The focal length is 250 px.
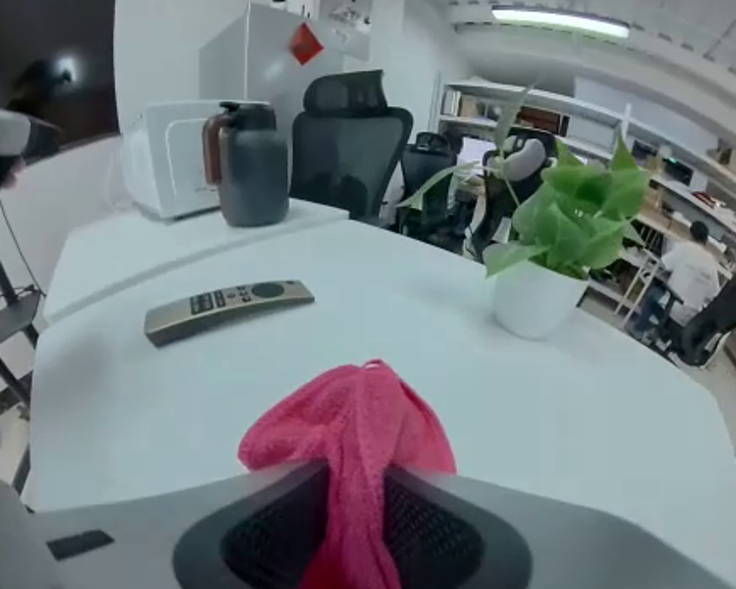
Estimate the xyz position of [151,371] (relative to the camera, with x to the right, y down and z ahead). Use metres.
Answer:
(-0.178, 0.057, 0.163)

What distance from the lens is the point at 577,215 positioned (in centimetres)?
17.4

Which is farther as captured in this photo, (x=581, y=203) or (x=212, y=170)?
(x=212, y=170)

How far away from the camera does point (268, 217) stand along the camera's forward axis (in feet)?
1.508

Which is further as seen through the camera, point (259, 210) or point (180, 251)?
point (259, 210)

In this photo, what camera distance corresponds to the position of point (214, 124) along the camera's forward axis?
0.324m

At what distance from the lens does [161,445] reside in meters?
0.114

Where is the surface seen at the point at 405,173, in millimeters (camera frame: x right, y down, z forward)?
(307, -1009, 2066)

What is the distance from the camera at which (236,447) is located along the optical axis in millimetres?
125

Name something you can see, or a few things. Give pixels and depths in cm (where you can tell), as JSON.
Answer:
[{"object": "slim gold remote control", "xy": [230, 310], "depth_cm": 22.5}, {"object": "pink cloth", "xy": [346, 501]}, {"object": "potted green plant", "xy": [550, 231], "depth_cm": 19.8}]

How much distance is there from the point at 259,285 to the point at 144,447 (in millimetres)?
188

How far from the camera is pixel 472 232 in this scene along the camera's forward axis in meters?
1.637

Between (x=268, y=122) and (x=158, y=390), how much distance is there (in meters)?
0.444

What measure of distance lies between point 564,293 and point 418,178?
6.546 ft

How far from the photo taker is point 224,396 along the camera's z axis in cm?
15.6

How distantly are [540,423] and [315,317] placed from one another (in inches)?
8.72

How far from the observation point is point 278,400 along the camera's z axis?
16.1 cm
